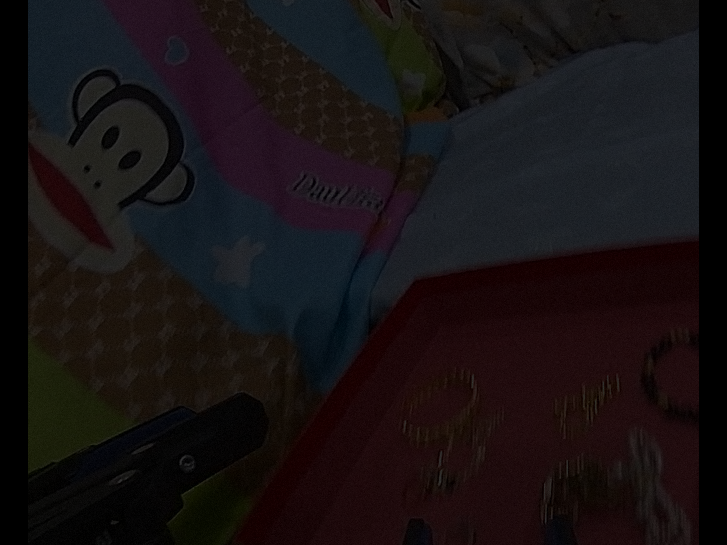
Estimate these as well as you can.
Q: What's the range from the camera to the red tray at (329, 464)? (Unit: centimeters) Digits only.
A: 32
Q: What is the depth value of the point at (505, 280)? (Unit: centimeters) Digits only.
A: 37
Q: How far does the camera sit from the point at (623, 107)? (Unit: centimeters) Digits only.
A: 64
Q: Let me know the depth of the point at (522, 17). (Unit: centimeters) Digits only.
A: 100
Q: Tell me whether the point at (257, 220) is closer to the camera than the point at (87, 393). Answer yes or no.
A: No.
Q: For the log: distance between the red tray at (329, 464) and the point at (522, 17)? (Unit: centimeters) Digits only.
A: 101
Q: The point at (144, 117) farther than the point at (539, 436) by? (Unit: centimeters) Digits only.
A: 26
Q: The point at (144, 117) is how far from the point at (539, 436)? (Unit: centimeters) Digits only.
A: 50
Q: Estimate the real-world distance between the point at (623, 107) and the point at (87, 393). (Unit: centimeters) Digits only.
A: 69
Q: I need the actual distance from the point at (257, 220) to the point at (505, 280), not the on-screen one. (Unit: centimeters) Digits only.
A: 29
